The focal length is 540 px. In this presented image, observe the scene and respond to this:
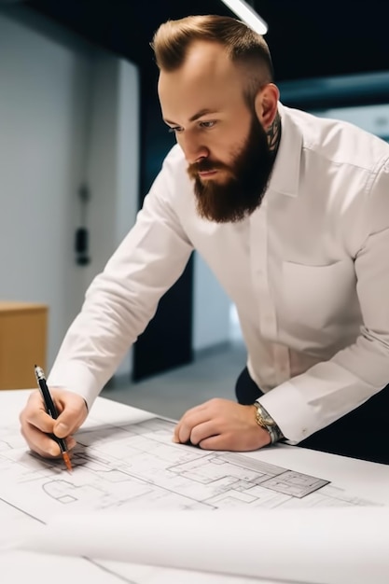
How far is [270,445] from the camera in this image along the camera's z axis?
0.96 metres

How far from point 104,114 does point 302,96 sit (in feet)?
6.25

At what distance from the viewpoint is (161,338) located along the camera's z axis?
14.7 ft

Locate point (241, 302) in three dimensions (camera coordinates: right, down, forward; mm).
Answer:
(107, 25, 1245)

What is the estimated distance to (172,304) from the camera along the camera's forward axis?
179 inches

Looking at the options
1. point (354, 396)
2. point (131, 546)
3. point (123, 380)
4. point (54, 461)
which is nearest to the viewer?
point (131, 546)

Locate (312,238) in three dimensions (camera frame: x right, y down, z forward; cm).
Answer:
(24, -11, 110)

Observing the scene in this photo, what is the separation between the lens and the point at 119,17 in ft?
10.8

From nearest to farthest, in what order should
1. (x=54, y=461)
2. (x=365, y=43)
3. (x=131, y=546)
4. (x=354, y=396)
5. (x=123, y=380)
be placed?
(x=131, y=546), (x=54, y=461), (x=354, y=396), (x=365, y=43), (x=123, y=380)

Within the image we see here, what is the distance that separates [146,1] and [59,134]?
3.44 feet

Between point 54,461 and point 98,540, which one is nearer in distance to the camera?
point 98,540

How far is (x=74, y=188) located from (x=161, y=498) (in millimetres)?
3419

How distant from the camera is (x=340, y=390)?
3.28 feet

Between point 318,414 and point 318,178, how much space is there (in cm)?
46

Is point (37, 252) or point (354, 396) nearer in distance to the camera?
point (354, 396)

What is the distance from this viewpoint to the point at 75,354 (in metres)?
1.11

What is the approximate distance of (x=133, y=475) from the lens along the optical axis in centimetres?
79

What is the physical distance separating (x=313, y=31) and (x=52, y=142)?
6.05 feet

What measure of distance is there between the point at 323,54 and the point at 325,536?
141 inches

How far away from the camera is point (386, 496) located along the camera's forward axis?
0.73 metres

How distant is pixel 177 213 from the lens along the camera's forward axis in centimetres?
123

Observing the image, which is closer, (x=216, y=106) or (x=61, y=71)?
(x=216, y=106)

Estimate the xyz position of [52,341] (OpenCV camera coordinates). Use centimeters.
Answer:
(-98, 34, 374)
